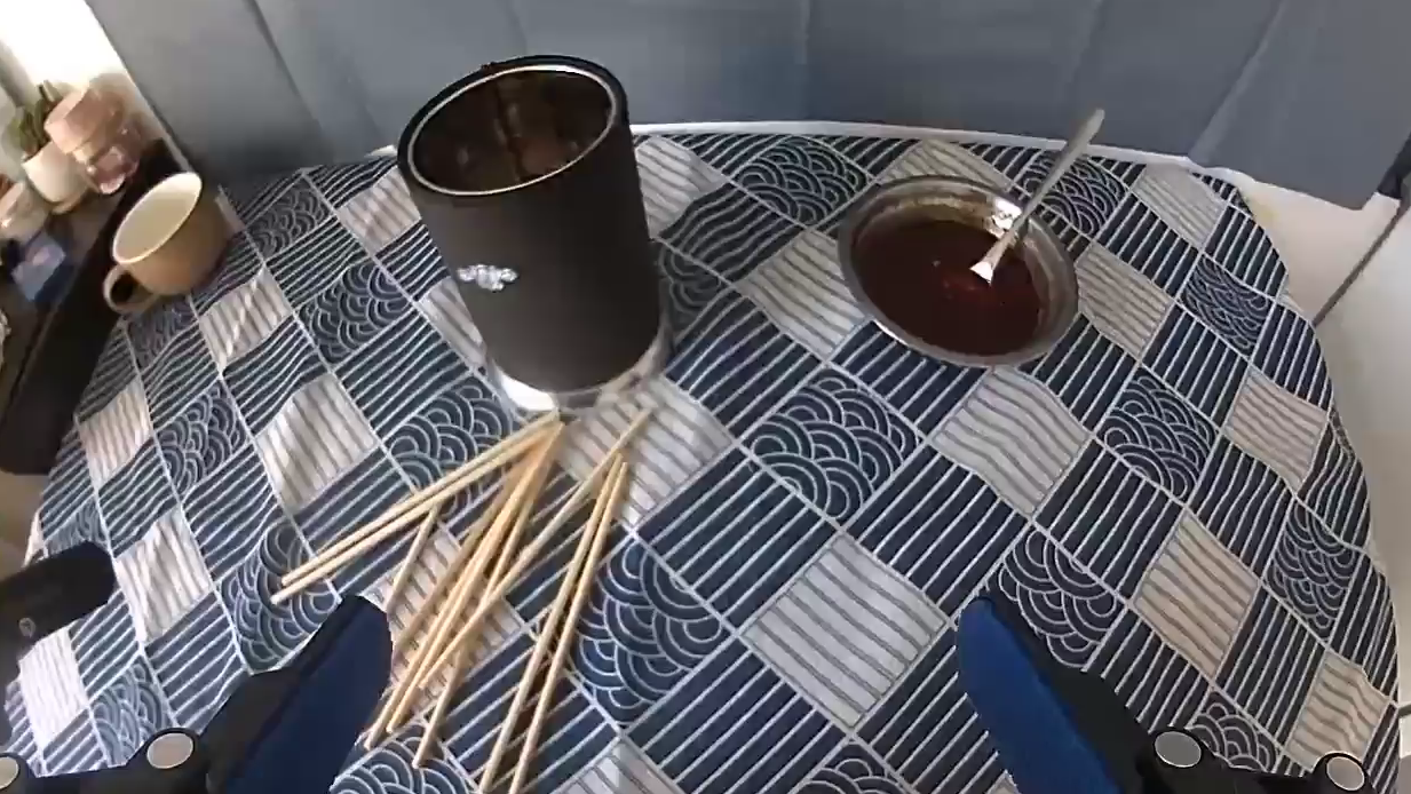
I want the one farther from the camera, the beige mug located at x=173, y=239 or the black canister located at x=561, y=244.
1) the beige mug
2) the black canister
1) the beige mug
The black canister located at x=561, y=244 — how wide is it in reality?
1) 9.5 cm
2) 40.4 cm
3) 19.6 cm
1) 9.5 cm
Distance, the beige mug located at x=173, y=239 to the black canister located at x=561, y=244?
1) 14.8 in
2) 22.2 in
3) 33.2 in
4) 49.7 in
1) 14.8 in
